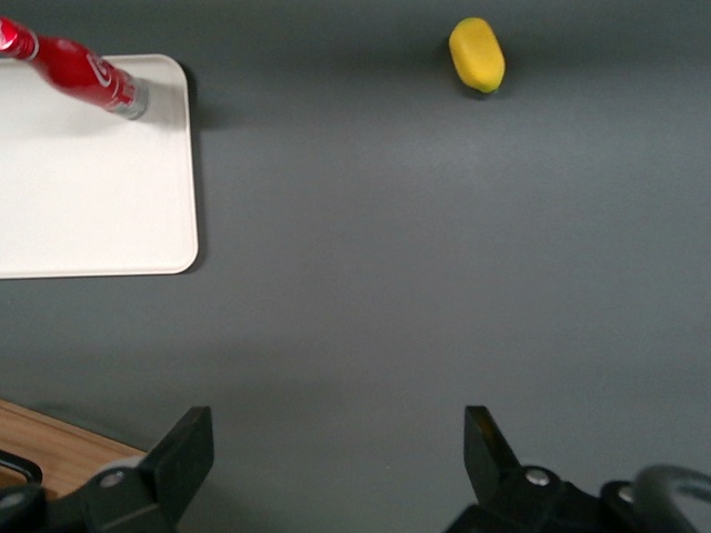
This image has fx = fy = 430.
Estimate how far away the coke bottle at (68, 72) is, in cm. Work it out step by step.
Physical size ≈ 4.9 cm
Endpoints: (60, 90), (82, 45)
Size in pixels = sqrt((82 - 60)^2 + (90 - 45)^2) = 50 px
Distance from the camera = focal length * physical size / size in pixels = 430 * 4.9 / 50 = 42.1 cm
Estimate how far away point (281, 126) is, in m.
0.53
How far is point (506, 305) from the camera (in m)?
0.55
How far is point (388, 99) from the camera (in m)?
0.53
